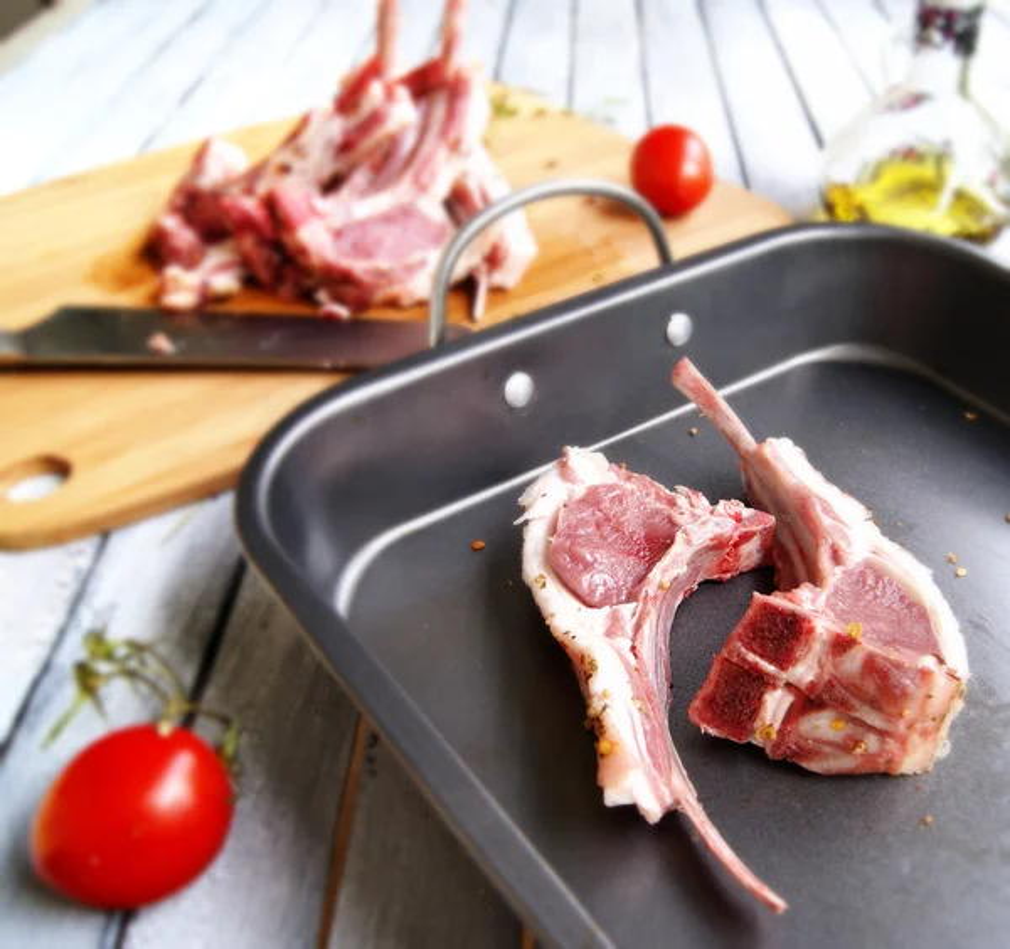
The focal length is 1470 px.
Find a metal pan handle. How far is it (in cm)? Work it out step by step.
Location: (520, 202)
Edge pixels: (435, 275), (633, 192)
Size in pixels = sqrt((633 - 435)^2 + (275 - 192)^2) = 215 px
Real size ≈ 6.6 cm
Depth = focal length * real size / size in pixels = 1470 * 6.6 / 215 = 45.1 cm
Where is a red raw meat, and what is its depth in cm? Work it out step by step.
Location: (628, 613)
Edge pixels: (601, 455), (760, 899)
Size in pixels = sqrt((760 - 601)^2 + (899 - 455)^2) = 472 px
Real size ≈ 12.4 cm
Depth = focal length * real size / size in pixels = 1470 * 12.4 / 472 = 38.6 cm
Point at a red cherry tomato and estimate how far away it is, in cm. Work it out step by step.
Location: (133, 818)
Edge pixels: (39, 875), (221, 761)
Size in pixels = sqrt((221 - 39)^2 + (875 - 761)^2) = 215 px
Real size ≈ 4.9 cm
Depth = focal length * real size / size in pixels = 1470 * 4.9 / 215 = 33.5 cm
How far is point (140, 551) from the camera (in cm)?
43.7
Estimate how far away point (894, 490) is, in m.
0.433
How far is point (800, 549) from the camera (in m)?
0.397
